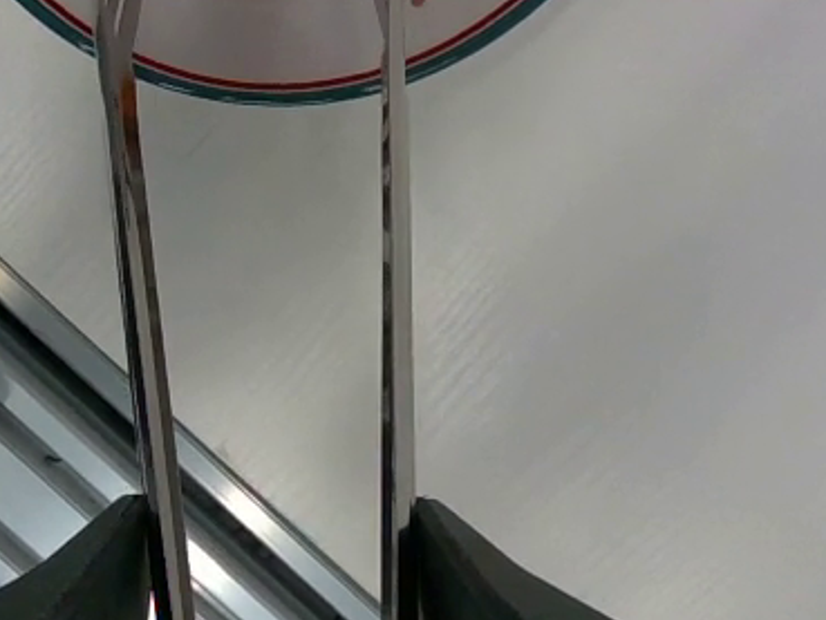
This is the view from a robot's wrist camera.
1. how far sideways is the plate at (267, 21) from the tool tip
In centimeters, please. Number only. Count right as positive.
-0.3
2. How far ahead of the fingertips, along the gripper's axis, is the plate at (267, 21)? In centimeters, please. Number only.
14.7
